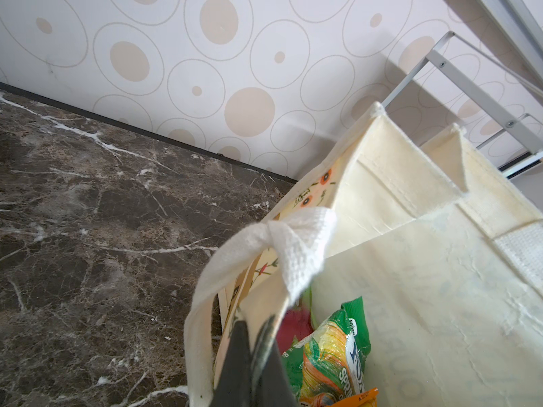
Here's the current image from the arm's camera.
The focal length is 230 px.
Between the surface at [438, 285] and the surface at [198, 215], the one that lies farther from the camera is the surface at [198, 215].
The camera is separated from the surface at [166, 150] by 41.8 cm.
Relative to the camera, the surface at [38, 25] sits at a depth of 29.5 cm.
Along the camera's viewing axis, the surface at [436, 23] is 40.4 cm out.
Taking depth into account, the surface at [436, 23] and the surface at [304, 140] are 28.1 cm apart.
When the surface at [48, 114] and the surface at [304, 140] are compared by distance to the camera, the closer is the surface at [48, 114].
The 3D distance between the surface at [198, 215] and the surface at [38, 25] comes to 34.0 cm.
